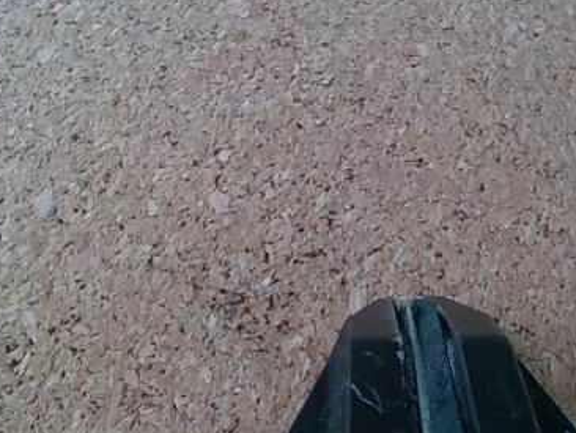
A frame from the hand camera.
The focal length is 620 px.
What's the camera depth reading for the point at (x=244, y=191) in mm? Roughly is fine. 123
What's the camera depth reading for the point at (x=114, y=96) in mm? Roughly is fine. 137
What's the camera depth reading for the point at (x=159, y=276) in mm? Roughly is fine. 114
